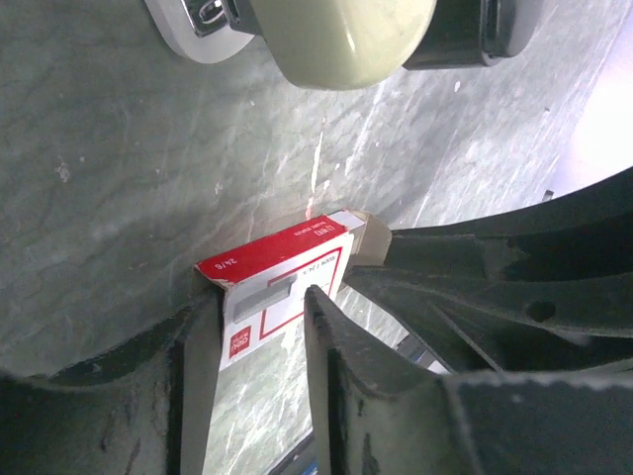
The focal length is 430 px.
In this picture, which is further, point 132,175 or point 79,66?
point 132,175

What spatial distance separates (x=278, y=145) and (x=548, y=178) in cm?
61.4

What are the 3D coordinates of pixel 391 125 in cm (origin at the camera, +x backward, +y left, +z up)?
(-19.8, -3.4, 5.1)

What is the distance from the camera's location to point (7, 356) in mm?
96

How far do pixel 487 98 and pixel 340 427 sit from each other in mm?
270

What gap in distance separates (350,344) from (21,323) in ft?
0.255

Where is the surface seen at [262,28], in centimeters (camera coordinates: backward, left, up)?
(-6.8, 0.9, 3.4)

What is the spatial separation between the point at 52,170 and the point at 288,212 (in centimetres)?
8.9

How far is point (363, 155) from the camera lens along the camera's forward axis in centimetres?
19.0

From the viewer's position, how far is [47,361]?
10.6cm

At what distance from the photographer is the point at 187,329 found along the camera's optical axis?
0.314ft

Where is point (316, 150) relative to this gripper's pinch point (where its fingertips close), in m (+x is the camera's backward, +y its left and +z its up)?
(-0.013, -0.019, 0.051)

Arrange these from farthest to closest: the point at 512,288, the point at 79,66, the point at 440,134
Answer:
the point at 440,134 → the point at 512,288 → the point at 79,66

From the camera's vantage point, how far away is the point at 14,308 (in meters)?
0.093

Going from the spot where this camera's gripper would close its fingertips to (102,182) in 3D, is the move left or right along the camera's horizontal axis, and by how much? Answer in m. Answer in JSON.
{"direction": "left", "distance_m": 0.032}

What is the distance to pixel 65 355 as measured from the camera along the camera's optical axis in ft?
0.360

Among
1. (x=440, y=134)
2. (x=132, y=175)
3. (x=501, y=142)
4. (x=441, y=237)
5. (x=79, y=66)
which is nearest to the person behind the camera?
(x=79, y=66)

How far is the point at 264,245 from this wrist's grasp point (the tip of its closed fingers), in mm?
16

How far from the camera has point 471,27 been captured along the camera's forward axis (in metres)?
0.085

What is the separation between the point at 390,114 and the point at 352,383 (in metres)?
0.151

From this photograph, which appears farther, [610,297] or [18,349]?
[610,297]

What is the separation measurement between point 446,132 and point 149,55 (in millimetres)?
198

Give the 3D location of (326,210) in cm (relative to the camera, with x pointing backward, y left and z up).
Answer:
(-18.6, -0.4, 1.2)

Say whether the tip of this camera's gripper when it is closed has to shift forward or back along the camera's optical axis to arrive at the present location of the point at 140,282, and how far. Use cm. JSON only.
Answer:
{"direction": "back", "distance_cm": 2.8}

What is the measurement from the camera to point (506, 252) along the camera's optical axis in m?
0.182

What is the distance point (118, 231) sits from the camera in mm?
106
